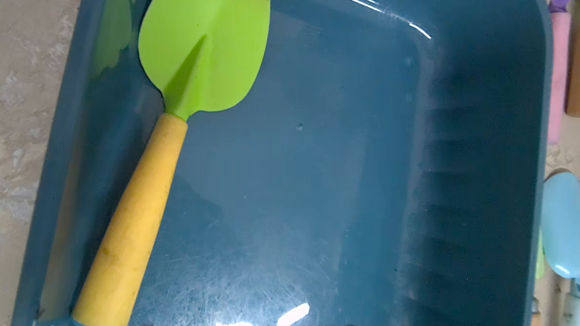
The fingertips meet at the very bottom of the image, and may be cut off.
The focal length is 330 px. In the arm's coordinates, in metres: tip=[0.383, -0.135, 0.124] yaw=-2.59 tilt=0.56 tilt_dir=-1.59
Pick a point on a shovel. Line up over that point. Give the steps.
Shovel: at (206, 21)
Going straight down, the gripper lands at: (195, 222)
Offset right in the image ~ 0.005 m
Offset up in the image ~ 0.109 m
Image right, in the arm's axes = (cos(yaw), sin(yaw)) = (cos(-2.59), sin(-2.59)) = (-0.852, -0.524)
Image up, in the arm's axes = (-sin(yaw), cos(yaw)) = (0.524, -0.852)
Move = offset right * image right + offset up * image up = 0.005 * (-0.852, -0.524) + 0.109 * (0.524, -0.852) = (0.053, -0.095) m
New position = tip + move = (0.383, -0.135) + (0.053, -0.095) = (0.436, -0.230) m
Length of the move = sqrt(0.053**2 + (-0.095)**2) = 0.109 m
Lined up already (within 0.02 m)? 0.109 >= 0.02, so no
